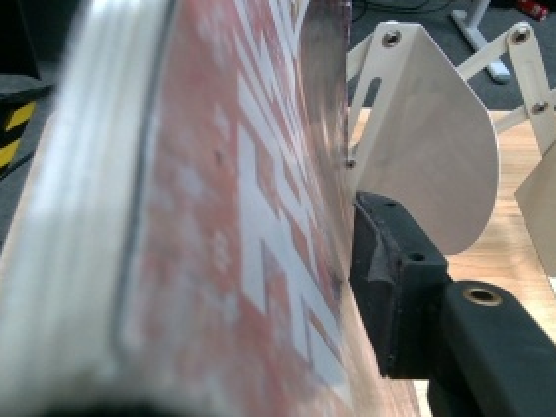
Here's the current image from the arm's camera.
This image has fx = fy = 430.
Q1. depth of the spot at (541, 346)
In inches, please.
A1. about 2.4 inches

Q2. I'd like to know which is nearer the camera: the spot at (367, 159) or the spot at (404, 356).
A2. the spot at (404, 356)

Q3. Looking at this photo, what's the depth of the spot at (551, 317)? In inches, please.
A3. about 11.6 inches

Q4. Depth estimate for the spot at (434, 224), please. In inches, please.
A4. about 8.5 inches

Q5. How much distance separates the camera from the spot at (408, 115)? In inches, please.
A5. about 9.0 inches

